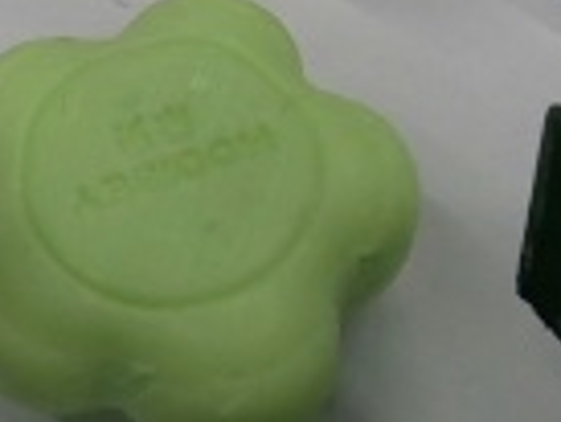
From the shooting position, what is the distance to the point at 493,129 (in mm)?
160

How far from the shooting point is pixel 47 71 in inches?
4.67

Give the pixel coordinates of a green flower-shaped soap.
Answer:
(186, 223)

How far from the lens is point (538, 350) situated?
5.67 inches

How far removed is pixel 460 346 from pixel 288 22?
0.07 metres

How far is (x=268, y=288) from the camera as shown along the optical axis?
0.11 meters

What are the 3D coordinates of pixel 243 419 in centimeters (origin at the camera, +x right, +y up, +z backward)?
(-0.5, -2.4, -10.5)

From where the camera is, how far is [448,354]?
0.467 feet

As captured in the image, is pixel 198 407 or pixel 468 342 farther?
pixel 468 342

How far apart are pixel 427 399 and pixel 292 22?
71mm

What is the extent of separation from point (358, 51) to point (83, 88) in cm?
6.4

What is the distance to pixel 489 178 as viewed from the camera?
15.6 cm

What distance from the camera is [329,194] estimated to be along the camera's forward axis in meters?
0.11

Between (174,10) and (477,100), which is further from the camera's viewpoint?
(477,100)

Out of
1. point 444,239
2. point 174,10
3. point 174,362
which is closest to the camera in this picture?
point 174,362

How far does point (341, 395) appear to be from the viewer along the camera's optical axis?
0.14m

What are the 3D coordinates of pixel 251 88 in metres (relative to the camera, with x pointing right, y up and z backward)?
(-0.004, 0.016, -0.119)
